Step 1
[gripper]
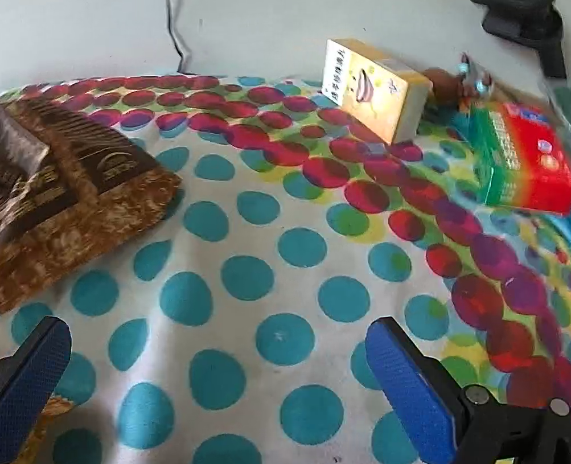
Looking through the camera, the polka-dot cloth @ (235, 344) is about 138 mm away.
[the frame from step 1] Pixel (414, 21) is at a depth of 265 mm.
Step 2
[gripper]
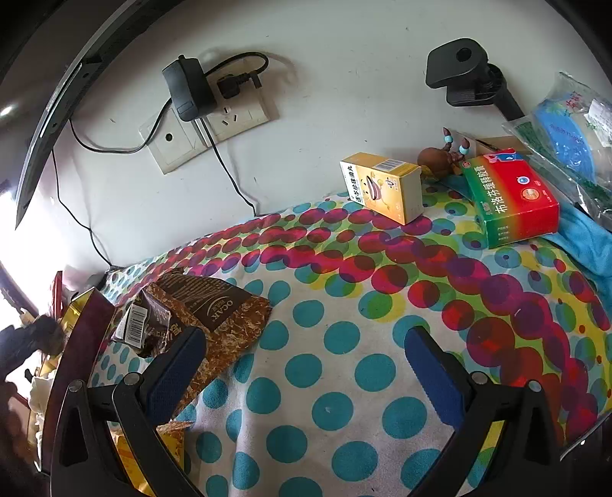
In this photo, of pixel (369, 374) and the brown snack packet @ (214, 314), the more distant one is the brown snack packet @ (214, 314).
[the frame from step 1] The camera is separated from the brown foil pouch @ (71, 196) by 137 mm.
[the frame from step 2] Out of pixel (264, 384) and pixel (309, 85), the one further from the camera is pixel (309, 85).
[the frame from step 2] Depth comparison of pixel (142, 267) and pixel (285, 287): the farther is pixel (142, 267).
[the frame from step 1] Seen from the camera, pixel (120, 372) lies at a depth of 121 mm.
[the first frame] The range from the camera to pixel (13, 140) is 128 mm.
